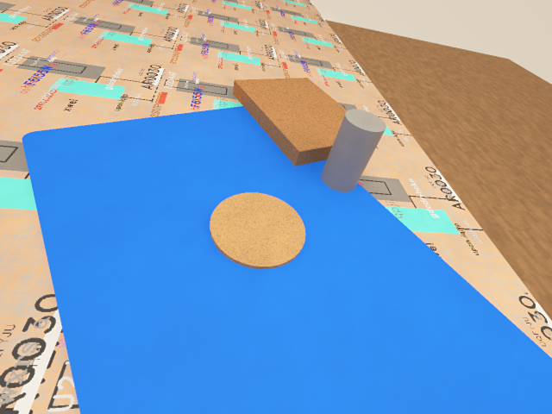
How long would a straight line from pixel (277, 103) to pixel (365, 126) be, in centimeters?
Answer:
16.5
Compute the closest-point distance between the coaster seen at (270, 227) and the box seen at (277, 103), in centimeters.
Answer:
6.8
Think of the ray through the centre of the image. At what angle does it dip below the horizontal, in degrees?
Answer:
44
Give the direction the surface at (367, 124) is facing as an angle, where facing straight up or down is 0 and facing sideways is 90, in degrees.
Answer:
0
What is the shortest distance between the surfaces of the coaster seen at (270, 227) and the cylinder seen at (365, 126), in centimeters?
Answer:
6.6
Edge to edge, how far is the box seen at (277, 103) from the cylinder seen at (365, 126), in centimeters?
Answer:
1.6
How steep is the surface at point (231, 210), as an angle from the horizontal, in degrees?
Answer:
0
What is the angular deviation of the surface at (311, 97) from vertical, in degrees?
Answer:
90
